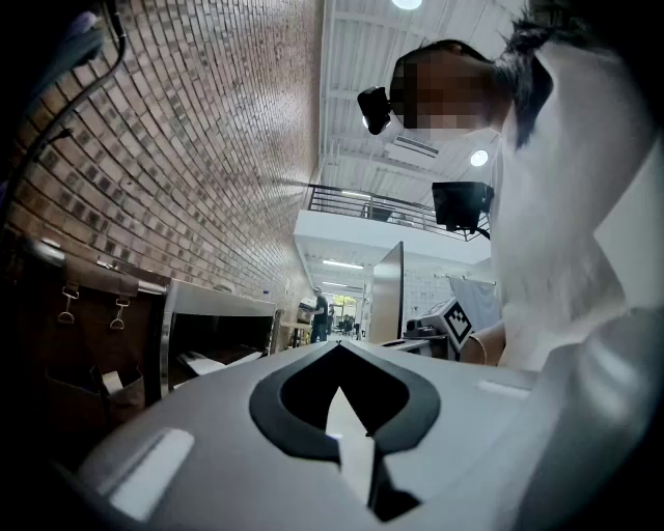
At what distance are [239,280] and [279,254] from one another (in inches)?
48.78

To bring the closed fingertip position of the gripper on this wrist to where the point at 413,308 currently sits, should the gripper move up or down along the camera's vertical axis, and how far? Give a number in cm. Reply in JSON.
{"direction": "down", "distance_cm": 62.8}

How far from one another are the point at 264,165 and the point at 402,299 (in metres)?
1.978

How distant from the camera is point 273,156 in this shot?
1.614 meters

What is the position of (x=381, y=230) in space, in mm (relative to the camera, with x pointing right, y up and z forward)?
(1110, 788, 3556)

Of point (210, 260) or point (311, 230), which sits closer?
point (210, 260)

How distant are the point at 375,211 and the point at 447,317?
4.233 metres

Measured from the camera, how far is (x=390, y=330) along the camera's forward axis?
1363 mm

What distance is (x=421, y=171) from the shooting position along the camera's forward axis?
4244mm

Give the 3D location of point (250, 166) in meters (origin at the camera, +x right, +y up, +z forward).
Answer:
(-0.781, 0.916, 1.223)

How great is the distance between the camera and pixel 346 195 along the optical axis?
13.558 ft

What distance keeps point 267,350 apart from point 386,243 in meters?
3.201

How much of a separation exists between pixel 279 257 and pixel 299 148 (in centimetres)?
206.6

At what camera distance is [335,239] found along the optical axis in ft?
11.161

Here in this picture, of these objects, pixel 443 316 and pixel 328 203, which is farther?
pixel 328 203

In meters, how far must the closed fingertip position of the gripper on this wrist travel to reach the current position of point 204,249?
1.178

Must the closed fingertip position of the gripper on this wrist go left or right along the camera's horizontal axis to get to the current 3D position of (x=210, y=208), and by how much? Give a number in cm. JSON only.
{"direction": "left", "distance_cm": 84.3}

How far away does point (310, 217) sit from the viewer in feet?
11.525

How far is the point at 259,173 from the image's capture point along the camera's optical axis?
1.435m

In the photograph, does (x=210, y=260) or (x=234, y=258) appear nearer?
(x=210, y=260)

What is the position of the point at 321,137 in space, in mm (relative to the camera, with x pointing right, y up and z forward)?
(-369, 3607, 3726)

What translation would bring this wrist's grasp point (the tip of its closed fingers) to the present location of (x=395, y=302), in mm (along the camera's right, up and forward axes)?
(580, -312, 1304)

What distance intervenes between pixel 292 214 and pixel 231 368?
3.201 m

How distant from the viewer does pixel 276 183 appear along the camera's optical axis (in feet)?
6.351

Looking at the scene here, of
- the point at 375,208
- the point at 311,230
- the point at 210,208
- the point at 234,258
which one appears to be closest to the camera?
the point at 210,208

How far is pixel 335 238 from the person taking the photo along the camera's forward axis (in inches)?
134.19

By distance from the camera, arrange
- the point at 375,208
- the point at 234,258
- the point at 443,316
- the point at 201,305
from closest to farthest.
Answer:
the point at 443,316, the point at 201,305, the point at 234,258, the point at 375,208
